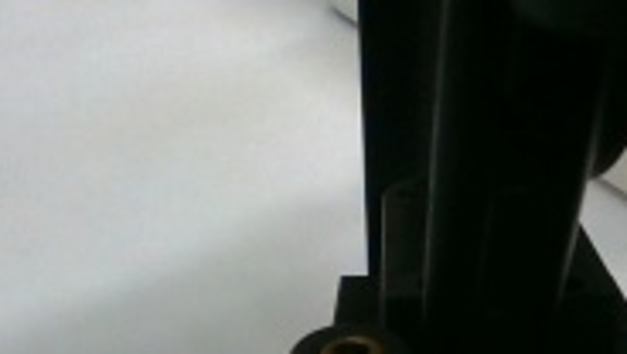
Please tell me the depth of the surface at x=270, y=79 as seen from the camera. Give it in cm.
37.5 cm
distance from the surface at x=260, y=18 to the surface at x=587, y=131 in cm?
37.5 cm
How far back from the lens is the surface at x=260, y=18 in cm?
42.1 cm
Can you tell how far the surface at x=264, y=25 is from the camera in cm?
41.7 cm
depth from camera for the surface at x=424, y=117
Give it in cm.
10.2 cm
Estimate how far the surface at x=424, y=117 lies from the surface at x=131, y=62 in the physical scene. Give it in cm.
28.9 cm
